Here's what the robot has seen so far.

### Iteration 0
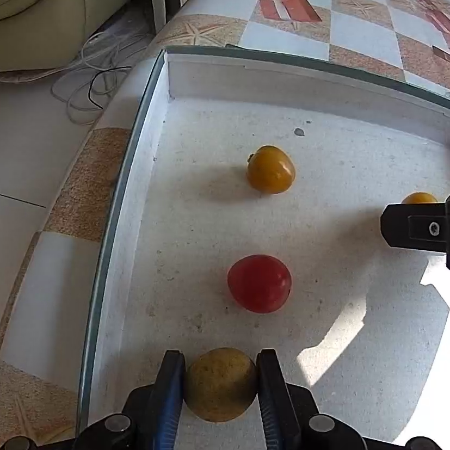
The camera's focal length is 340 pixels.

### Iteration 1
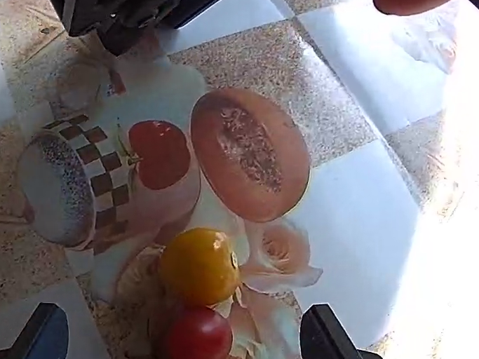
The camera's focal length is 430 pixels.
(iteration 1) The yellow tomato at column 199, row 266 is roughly 23 mm across.
